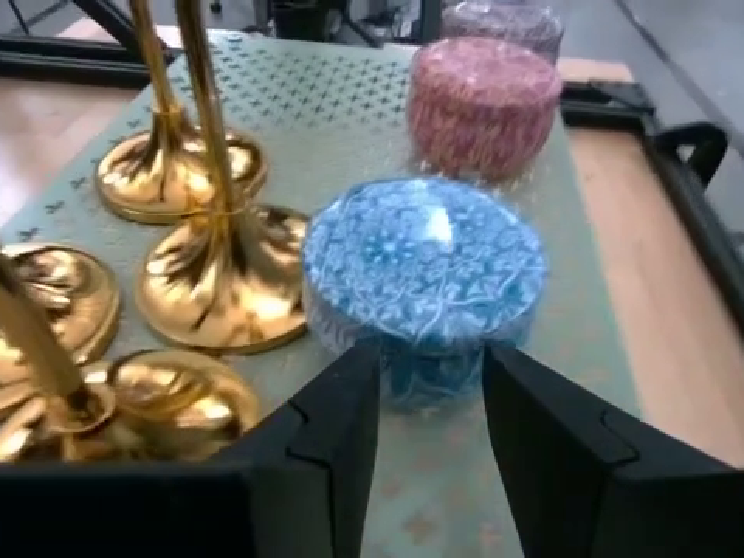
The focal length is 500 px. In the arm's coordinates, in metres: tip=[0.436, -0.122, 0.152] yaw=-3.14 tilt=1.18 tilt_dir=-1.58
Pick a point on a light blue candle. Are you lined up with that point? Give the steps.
Light blue candle: pixel (423, 287)
Spot straight below the gripper: (438, 361)
Error right in the image ~ -0.003 m
Error up in the image ~ 0.019 m
Image right, in the arm's axes = (cos(yaw), sin(yaw)) = (cos(-3.14), sin(-3.14)) = (-1.000, -0.002)
Image up, in the arm's axes = (-sin(yaw), cos(yaw)) = (0.002, -1.000)
Move = error right * image right + error up * image up = -0.003 * (-1.000, -0.002) + 0.019 * (0.002, -1.000) = (0.003, -0.019) m
New position = tip + move = (0.436, -0.122) + (0.003, -0.019) = (0.439, -0.141) m
Length of the move = sqrt(0.003**2 + (-0.019)**2) = 0.019 m
Lined up (within 0.02 m)? 0.019 < 0.02, so yes
